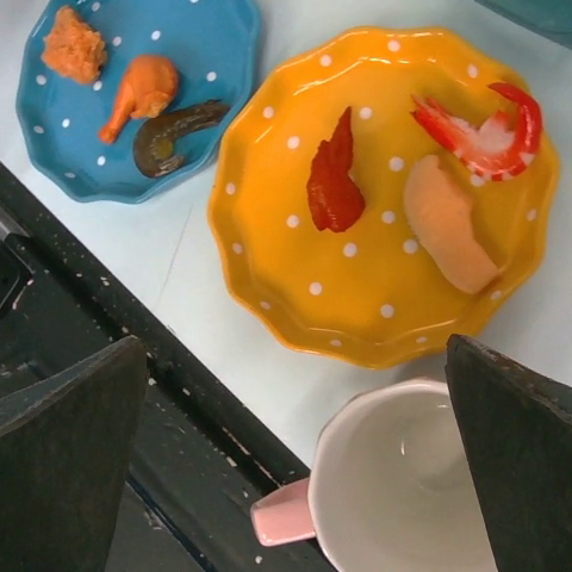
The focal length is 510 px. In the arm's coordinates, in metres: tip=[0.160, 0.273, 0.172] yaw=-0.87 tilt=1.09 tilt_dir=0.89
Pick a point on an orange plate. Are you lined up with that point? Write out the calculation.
Orange plate: pixel (350, 294)
Where the gripper would land, going straight down: (384, 360)
Gap right in the picture ≈ -0.020 m
Gap up in the picture ≈ 0.038 m
Picture right, in the arm's axes = (cos(yaw), sin(yaw)) = (cos(-0.87), sin(-0.87)) = (0.645, -0.764)
Picture up, in the arm's axes = (-sin(yaw), cos(yaw)) = (0.764, 0.645)
Move = gap right × picture right + gap up × picture up = -0.020 × (0.645, -0.764) + 0.038 × (0.764, 0.645) = (0.016, 0.040) m
Goal = tip + move = (0.160, 0.273) + (0.016, 0.040) = (0.176, 0.313) m
Distance to move = √(0.016² + 0.040²) = 0.043 m
Lined up (within 0.02 m)? 0.043 ≥ 0.02, so no
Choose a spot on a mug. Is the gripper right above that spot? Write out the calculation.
Mug: pixel (386, 503)
Where the gripper would land, going straight down: (384, 360)
Gap right in the picture ≈ 0.007 m
Gap up in the picture ≈ -0.063 m
Picture right, in the arm's axes = (cos(yaw), sin(yaw)) = (cos(-0.87), sin(-0.87)) = (0.645, -0.764)
Picture up, in the arm's axes = (-sin(yaw), cos(yaw)) = (0.764, 0.645)
Move = gap right × picture right + gap up × picture up = 0.007 × (0.645, -0.764) + (-0.063) × (0.764, 0.645) = (-0.044, -0.046) m
Goal = tip + move = (0.160, 0.273) + (-0.044, -0.046) = (0.116, 0.227) m
Distance to move = √((-0.044)² + (-0.046)²) = 0.064 m
Lined up (within 0.02 m)? 0.064 ≥ 0.02, so no
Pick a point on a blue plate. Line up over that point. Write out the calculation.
Blue plate: pixel (199, 32)
Where the gripper would land, going straight down: (384, 360)
Gap right in the picture ≈ -0.120 m
Gap up in the picture ≈ 0.225 m
Picture right, in the arm's axes = (cos(yaw), sin(yaw)) = (cos(-0.87), sin(-0.87)) = (0.645, -0.764)
Picture up, in the arm's axes = (-sin(yaw), cos(yaw)) = (0.764, 0.645)
Move = gap right × picture right + gap up × picture up = -0.120 × (0.645, -0.764) + 0.225 × (0.764, 0.645) = (0.095, 0.237) m
Goal = tip + move = (0.160, 0.273) + (0.095, 0.237) = (0.255, 0.510) m
Distance to move = √(0.095² + 0.237²) = 0.255 m
Lined up before moving (within 0.02 m)? 0.255 ≥ 0.02, so no
